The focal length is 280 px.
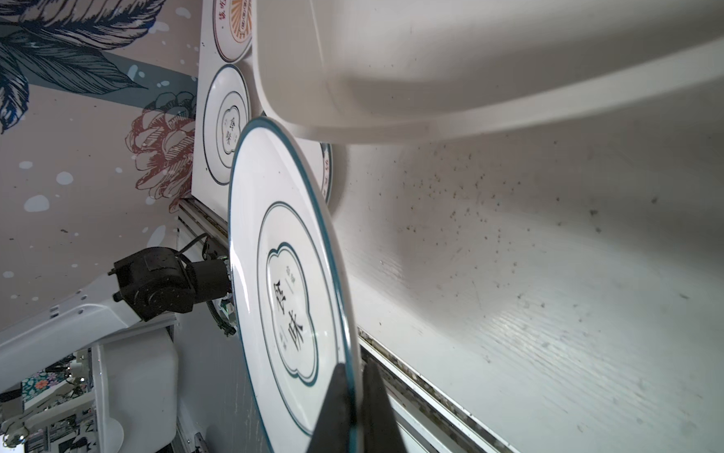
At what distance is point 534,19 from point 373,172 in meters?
0.154

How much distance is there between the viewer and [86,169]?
0.539m

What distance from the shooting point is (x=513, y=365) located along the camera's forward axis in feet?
0.645

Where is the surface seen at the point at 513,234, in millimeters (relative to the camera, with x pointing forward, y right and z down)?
(191, 102, 5)

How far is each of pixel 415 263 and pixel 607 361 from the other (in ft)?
0.427

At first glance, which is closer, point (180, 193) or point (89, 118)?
point (89, 118)

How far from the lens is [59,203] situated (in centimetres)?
52.7

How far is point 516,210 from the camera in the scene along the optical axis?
0.189 m

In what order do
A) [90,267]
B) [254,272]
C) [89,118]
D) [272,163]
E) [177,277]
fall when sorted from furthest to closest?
[90,267], [89,118], [177,277], [254,272], [272,163]

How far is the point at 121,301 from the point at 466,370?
0.406 meters

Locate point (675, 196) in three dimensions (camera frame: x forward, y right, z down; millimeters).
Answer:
(141, 156, -14)

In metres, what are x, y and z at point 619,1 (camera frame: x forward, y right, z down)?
(0.147, 0.137, -0.112)

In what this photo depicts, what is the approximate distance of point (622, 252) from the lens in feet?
0.510

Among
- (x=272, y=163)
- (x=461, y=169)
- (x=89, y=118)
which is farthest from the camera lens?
(x=89, y=118)

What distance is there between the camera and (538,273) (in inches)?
7.17

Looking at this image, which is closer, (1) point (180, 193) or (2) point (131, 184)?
(2) point (131, 184)

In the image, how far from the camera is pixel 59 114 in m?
0.490

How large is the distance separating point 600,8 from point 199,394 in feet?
2.707

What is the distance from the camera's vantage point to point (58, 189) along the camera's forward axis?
0.519 meters

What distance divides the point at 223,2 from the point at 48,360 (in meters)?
0.542

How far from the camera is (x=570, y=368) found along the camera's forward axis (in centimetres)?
17.4

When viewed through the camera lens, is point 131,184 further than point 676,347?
Yes

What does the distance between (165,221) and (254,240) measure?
0.638m
